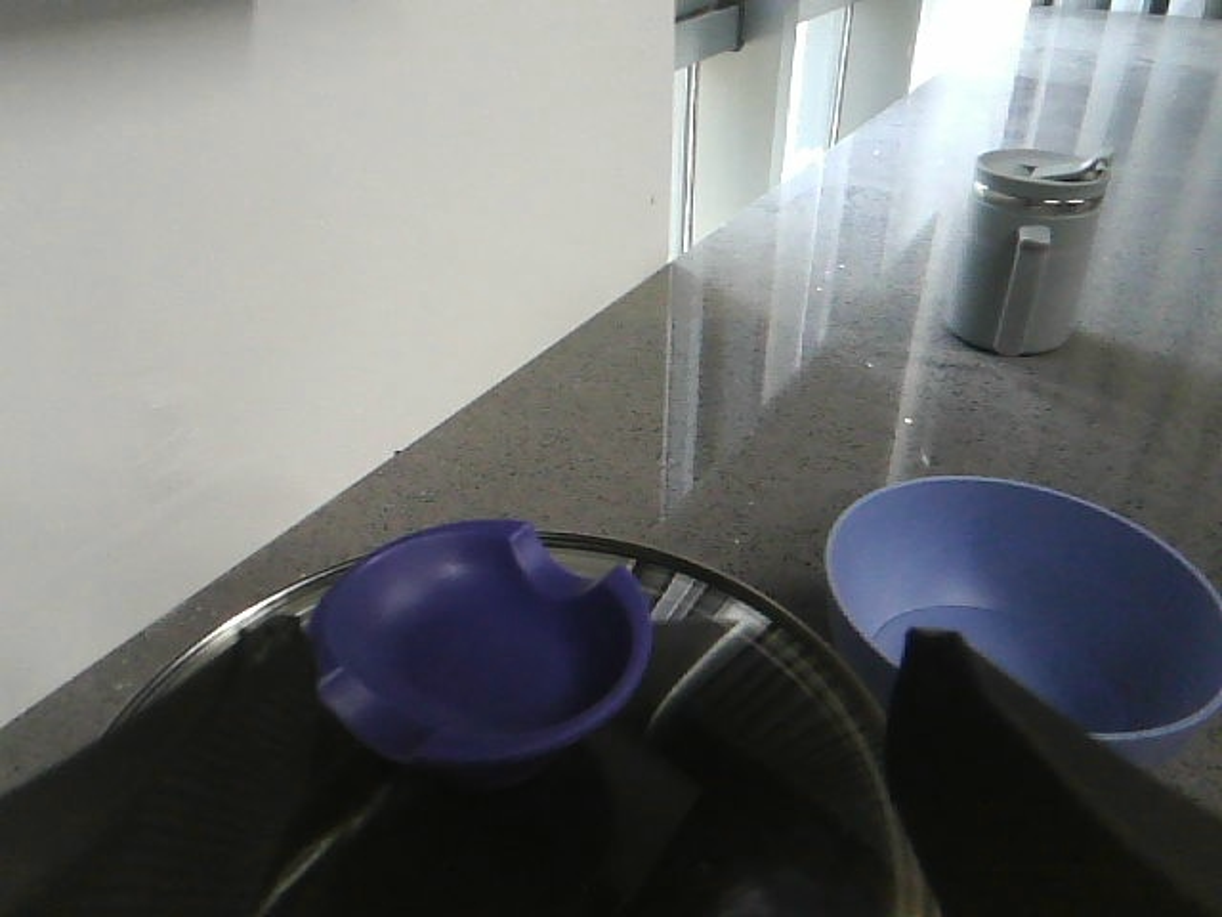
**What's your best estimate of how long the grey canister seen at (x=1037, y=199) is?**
It's about 14.2 centimeters long.

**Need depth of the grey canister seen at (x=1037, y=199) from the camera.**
60.7 centimeters.

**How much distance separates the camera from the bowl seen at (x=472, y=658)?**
Roughly 17.2 centimeters from the viewpoint.

